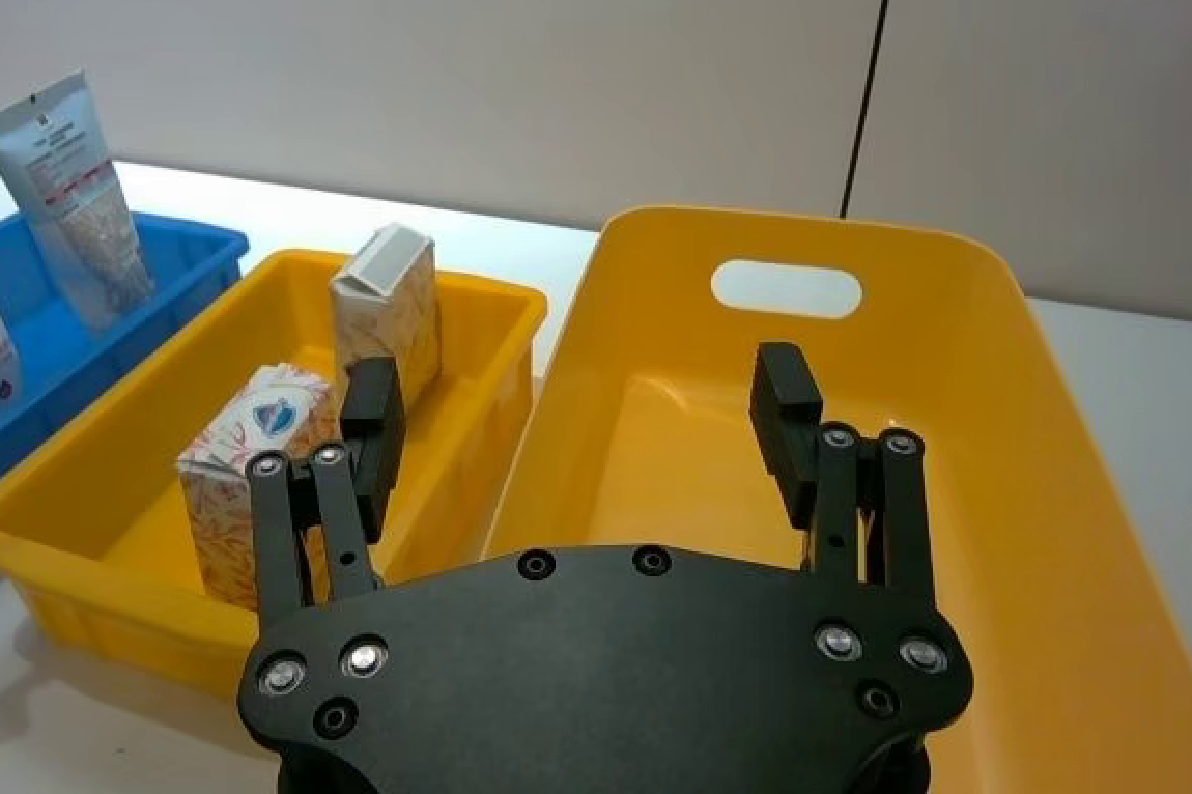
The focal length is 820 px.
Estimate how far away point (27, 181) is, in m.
0.440
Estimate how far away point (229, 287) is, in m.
0.518
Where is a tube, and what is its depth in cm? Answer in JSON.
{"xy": [48, 150], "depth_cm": 44.9}
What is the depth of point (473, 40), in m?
0.637
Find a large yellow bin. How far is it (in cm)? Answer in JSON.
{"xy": [637, 452], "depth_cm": 46.1}
